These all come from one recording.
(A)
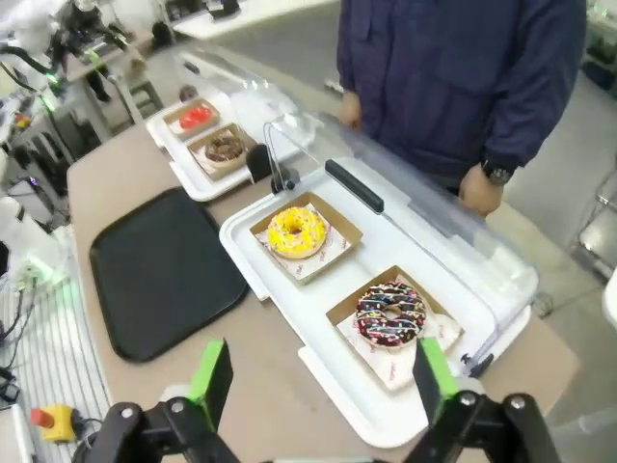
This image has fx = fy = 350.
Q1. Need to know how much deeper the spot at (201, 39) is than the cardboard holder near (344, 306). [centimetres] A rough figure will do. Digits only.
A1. 95

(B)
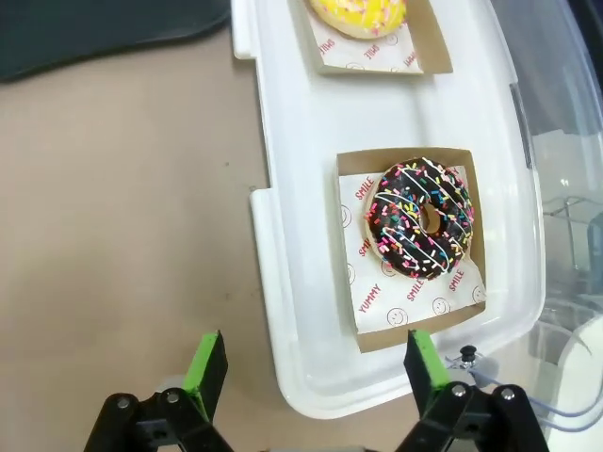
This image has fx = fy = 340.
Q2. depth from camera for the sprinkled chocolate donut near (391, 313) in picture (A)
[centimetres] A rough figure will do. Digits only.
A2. 43

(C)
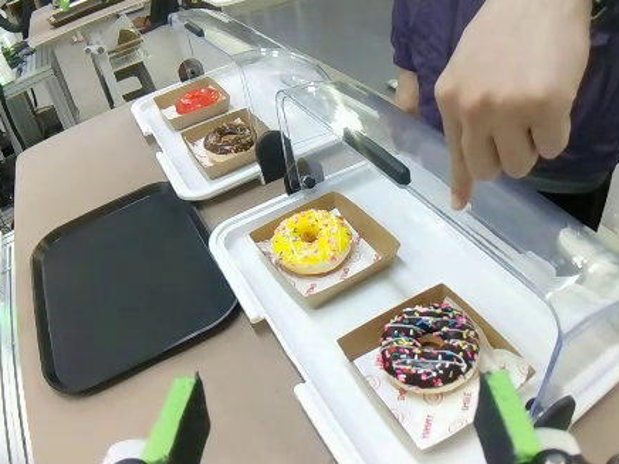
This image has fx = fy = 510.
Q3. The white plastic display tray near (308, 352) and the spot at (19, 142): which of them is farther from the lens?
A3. spot at (19, 142)

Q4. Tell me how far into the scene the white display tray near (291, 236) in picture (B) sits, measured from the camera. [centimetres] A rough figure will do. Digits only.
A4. 25

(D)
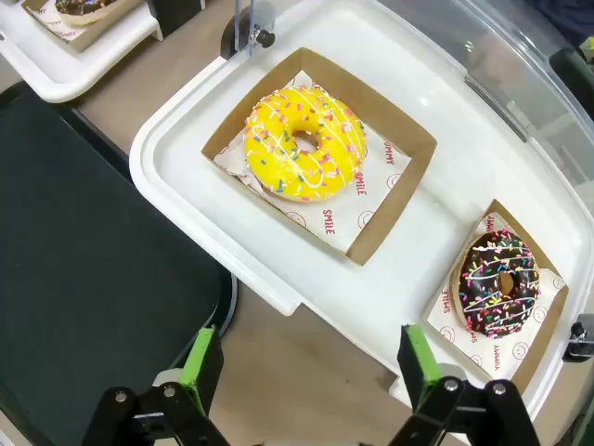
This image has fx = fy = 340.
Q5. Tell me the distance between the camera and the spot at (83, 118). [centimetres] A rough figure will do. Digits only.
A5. 24

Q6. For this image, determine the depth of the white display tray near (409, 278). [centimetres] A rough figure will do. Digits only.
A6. 27

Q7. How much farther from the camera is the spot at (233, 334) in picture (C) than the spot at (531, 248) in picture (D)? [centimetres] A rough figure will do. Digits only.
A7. 29

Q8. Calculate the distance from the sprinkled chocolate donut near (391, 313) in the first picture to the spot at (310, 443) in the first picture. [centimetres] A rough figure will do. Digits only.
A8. 19

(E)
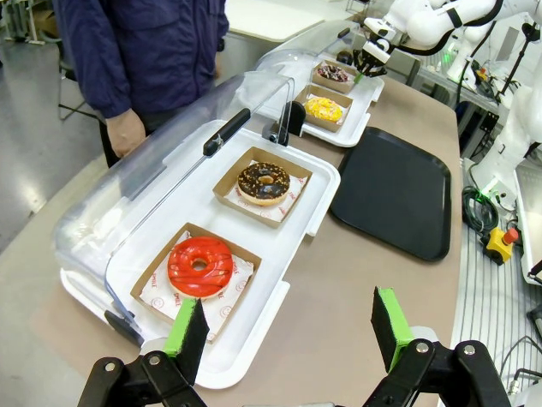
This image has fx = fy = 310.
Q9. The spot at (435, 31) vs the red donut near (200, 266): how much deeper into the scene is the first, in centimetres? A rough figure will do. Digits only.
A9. 23

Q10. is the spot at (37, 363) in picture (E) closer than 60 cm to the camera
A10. no

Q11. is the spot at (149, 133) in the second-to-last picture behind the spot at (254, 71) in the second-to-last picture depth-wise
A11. no

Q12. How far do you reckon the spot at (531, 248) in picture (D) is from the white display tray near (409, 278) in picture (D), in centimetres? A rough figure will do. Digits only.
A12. 13

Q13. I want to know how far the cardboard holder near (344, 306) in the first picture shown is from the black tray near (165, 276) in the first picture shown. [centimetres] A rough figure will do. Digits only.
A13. 32

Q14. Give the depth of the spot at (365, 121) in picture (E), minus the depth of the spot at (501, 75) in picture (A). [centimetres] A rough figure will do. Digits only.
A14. 28

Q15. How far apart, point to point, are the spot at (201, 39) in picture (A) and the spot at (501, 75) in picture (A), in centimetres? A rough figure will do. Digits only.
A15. 143

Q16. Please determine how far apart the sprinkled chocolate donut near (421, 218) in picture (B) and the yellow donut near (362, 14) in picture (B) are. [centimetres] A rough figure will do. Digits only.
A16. 17

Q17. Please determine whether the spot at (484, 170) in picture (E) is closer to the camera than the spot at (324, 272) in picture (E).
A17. no

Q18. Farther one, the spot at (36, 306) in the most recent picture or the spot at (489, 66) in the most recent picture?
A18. spot at (489, 66) in the most recent picture

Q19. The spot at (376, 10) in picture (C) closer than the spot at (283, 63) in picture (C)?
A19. no

